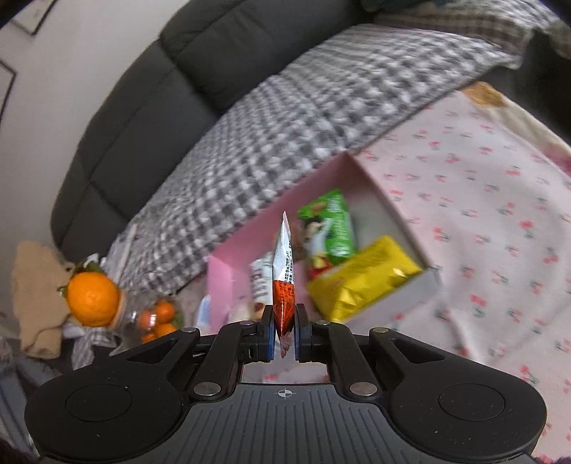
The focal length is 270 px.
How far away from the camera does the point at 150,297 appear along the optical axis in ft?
1.38

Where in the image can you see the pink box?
(389, 211)

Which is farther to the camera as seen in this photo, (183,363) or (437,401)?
(183,363)

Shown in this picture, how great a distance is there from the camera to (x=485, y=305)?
0.538 feet

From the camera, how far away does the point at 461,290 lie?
18.4 centimetres

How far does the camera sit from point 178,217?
0.47m

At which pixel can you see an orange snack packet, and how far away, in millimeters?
(284, 271), 121 millimeters

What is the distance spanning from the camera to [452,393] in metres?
0.05

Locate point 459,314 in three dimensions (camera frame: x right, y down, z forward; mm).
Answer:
(139, 54, 176)

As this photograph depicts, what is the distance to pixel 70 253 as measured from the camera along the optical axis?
103.6cm

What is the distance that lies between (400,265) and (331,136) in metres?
0.22

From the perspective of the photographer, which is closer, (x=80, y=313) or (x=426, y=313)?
(x=426, y=313)

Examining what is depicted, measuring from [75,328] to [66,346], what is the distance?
20.5 centimetres

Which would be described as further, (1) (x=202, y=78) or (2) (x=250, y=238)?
(1) (x=202, y=78)

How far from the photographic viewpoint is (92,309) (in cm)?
32.5

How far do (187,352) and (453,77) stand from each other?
41.2 cm

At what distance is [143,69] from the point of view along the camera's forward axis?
2.212 feet

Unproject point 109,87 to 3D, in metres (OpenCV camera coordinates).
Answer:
(-0.721, -0.649, 0.763)

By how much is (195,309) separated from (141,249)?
1.023ft
